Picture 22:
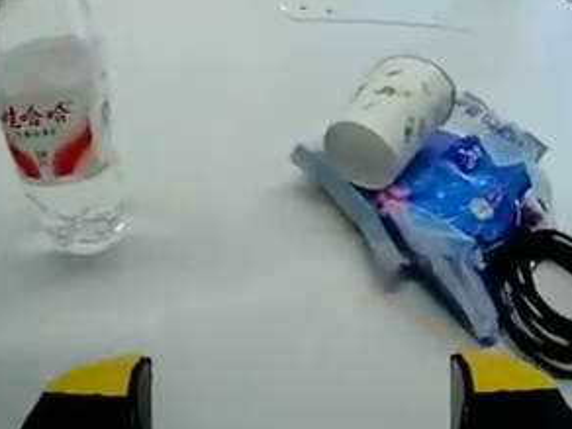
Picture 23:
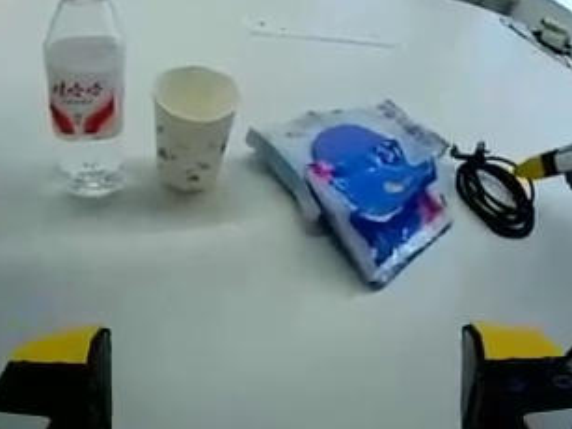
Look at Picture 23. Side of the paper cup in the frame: left.
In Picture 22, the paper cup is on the right.
